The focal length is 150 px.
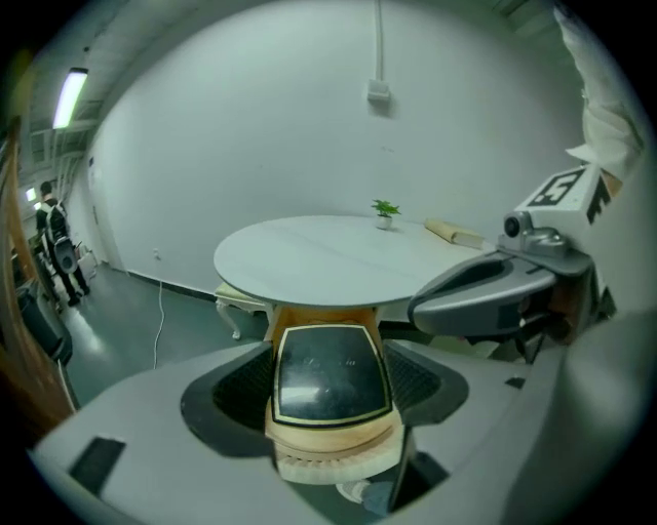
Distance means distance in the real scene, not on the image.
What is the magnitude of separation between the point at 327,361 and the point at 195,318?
1.511 metres

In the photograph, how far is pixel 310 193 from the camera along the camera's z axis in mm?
703

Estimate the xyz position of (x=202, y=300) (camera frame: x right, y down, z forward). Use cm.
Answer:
(-117.6, 34.3, 121.3)

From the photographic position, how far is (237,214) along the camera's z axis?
79.6 centimetres

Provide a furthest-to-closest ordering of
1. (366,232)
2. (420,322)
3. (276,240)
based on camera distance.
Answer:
(366,232)
(276,240)
(420,322)

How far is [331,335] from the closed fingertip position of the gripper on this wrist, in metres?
0.009

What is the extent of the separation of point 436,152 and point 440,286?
31.51 inches

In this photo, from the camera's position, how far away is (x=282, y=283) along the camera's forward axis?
224 mm

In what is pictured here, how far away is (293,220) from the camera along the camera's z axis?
57.4 cm

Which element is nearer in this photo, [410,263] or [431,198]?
[410,263]

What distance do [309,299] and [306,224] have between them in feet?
1.307

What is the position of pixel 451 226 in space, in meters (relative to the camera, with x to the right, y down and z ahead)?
(0.486, -0.152, 0.505)

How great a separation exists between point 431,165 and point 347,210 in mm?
463

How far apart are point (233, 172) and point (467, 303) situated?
996 millimetres

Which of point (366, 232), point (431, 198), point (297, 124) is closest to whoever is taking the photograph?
point (366, 232)

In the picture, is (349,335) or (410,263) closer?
(349,335)

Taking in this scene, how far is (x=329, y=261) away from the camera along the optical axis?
0.291 m

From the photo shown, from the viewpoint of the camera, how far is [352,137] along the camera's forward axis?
0.565m

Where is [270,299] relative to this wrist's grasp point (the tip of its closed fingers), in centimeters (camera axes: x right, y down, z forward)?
(-8.4, -0.6, 8.6)

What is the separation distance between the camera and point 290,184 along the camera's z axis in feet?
2.271

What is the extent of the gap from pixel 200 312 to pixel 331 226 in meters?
1.376

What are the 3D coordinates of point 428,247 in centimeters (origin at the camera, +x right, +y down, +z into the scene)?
(29.0, -4.9, 39.7)

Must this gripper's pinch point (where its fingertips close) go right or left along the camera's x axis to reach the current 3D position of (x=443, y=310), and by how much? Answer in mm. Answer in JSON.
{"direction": "right", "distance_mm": 71}

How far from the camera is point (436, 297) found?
103 mm

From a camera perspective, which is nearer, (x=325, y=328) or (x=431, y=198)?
(x=325, y=328)

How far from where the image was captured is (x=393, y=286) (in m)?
0.224

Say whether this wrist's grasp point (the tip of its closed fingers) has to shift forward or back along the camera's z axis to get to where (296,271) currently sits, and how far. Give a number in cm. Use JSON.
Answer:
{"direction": "forward", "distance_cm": 14.6}
